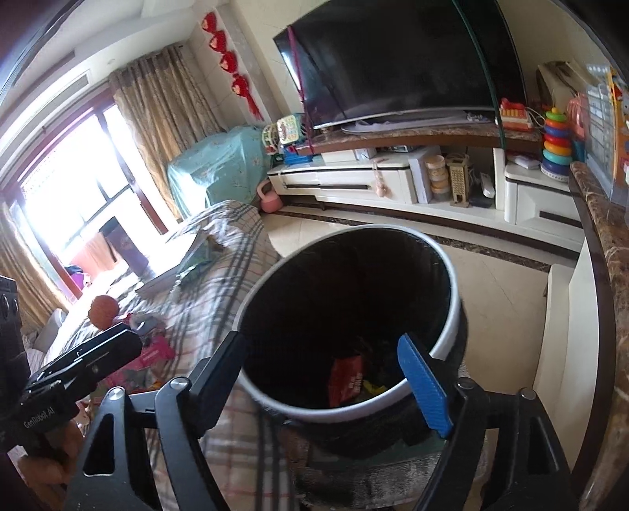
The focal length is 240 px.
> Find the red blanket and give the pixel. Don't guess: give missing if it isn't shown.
missing
